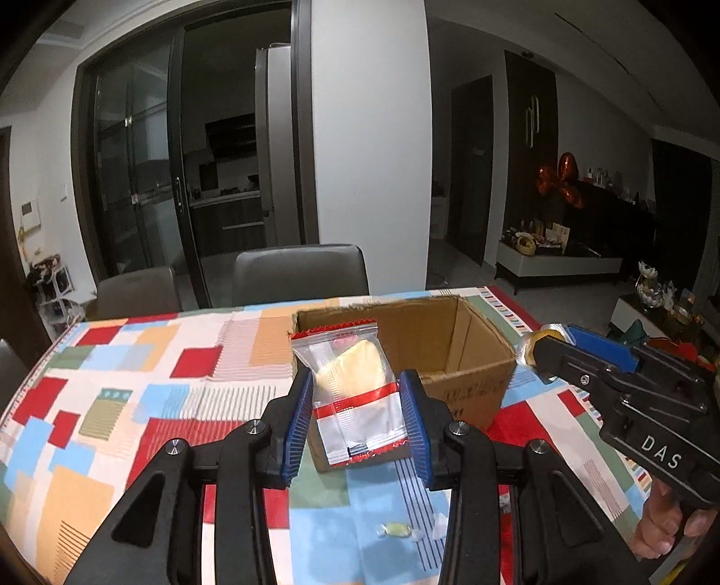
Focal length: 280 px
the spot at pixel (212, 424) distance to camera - 357 millimetres.
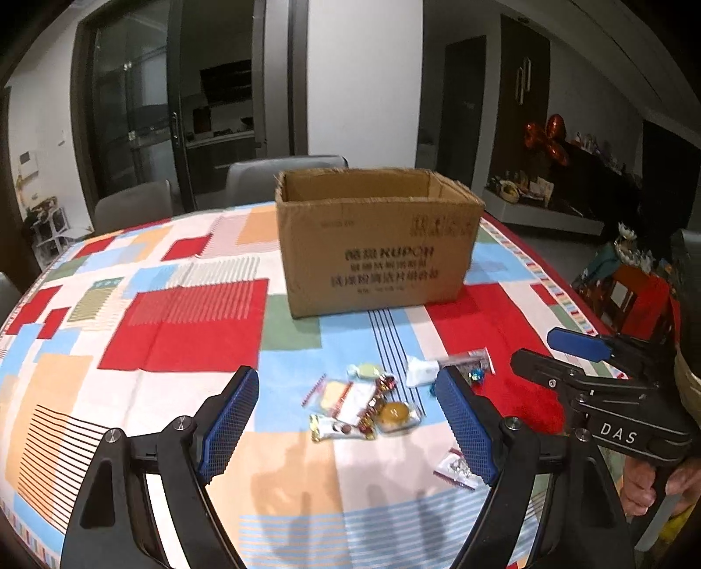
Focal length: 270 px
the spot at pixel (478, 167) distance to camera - 2317 millimetres.
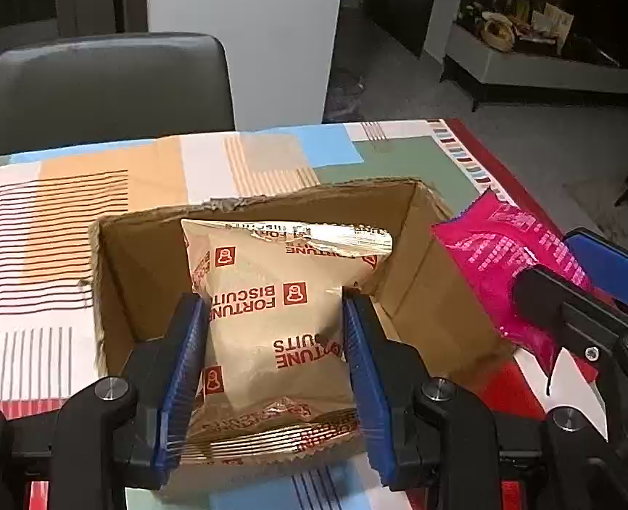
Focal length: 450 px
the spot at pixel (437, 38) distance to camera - 2459 millimetres.
